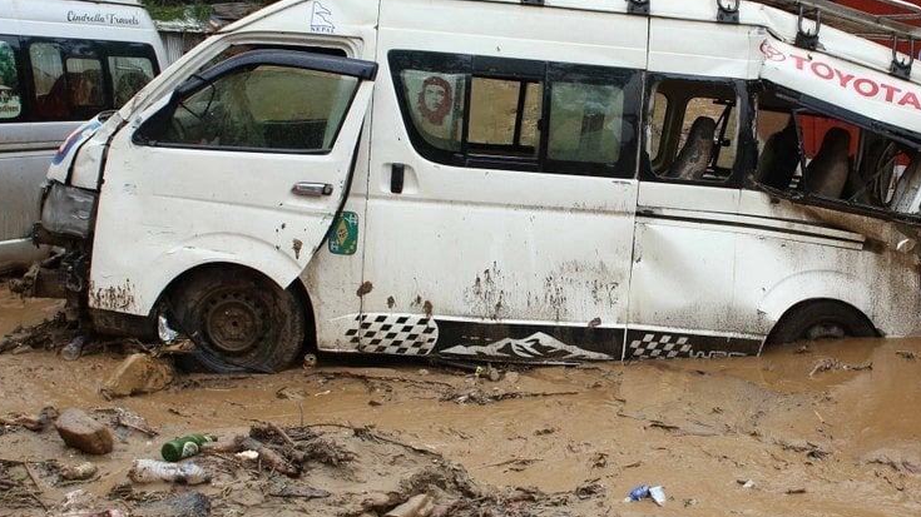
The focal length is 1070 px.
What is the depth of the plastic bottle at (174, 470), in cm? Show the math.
Opposite edges: (129, 470), (208, 473)
Actual span ≈ 31.7 cm
Span in the image = √((208 − 129)² + (473 − 470)²) = 79 px
Distance from the camera = focal length × actual span ÷ span in the image = 1070 × 31.7 ÷ 79 = 429.4 cm
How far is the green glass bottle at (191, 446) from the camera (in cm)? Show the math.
Opposite edges: (160, 455), (217, 438)
Actual span ≈ 25.4 cm
Span in the image = √((217 − 160)² + (455 − 438)²) = 59 px
Distance from the camera = focal length × actual span ÷ span in the image = 1070 × 25.4 ÷ 59 = 460.6 cm
